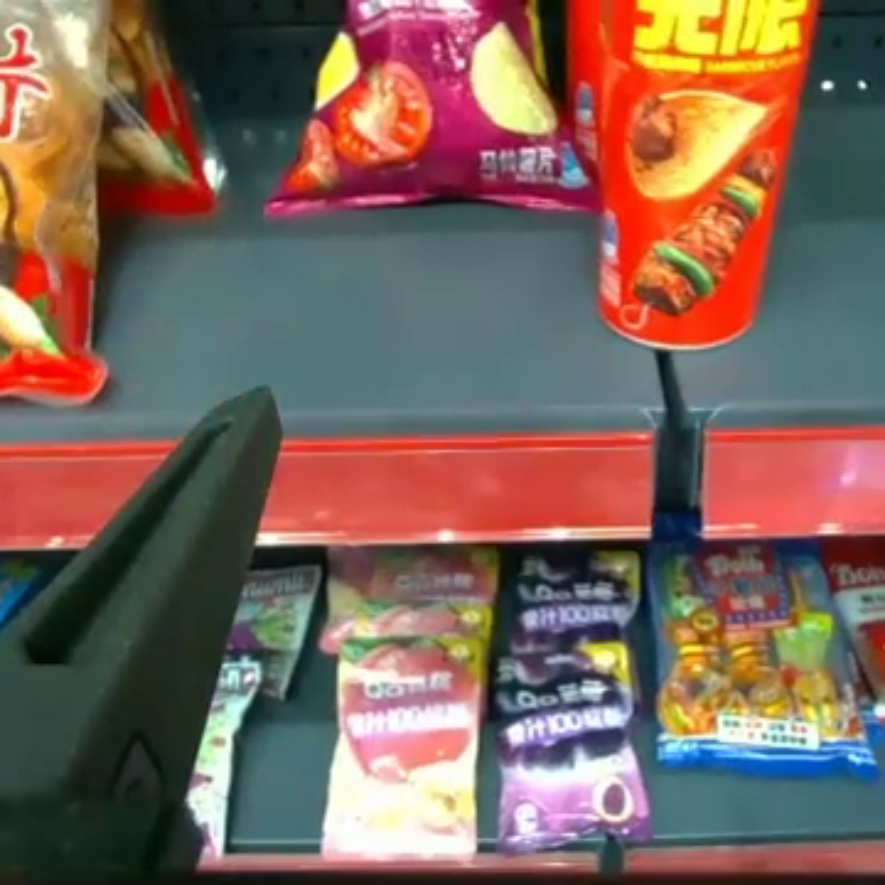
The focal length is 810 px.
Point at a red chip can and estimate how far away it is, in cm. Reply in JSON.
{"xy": [701, 60], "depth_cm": 24.7}
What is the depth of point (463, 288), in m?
0.350
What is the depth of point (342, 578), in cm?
71.1
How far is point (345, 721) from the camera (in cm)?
61.3
